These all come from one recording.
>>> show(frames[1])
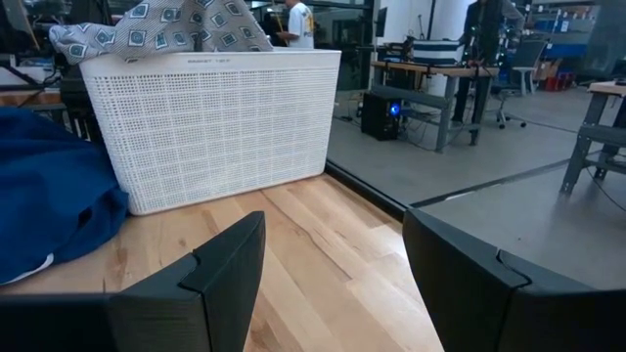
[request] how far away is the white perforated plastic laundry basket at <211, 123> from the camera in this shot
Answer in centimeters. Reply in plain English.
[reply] The z-distance from the camera to the white perforated plastic laundry basket at <211, 123> is 44.4 centimeters.
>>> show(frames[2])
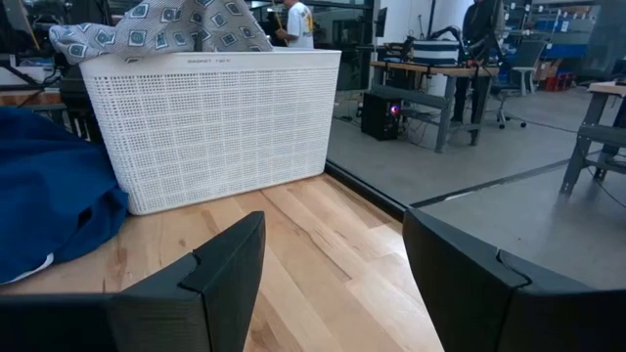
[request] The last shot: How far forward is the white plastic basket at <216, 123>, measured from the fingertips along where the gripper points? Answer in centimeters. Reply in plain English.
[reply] The approach-axis offset between the TCP and the white plastic basket at <216, 123> is 34.8 centimeters.
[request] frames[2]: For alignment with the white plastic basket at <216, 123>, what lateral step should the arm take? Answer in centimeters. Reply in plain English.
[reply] The side offset from the fingertips to the white plastic basket at <216, 123> works out to 14.5 centimeters to the left.
